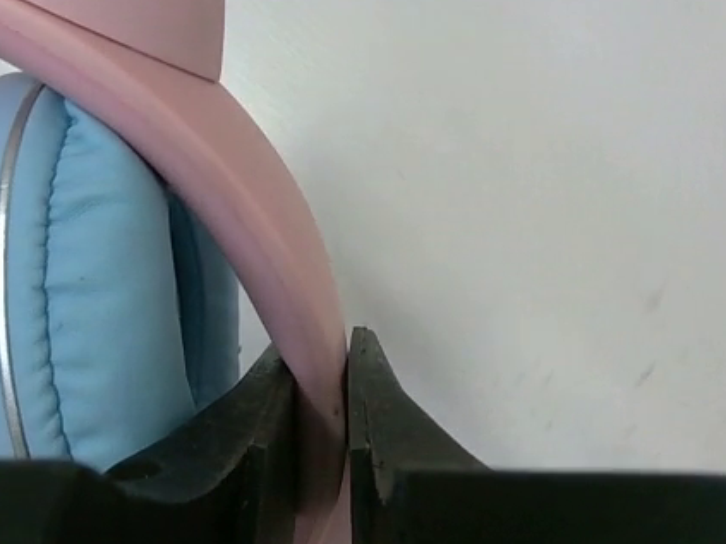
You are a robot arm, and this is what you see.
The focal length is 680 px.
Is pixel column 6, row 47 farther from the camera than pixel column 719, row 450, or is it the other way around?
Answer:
pixel column 719, row 450
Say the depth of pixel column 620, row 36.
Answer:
roughly 35.0 cm
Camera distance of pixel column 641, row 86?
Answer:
roughly 35.2 cm
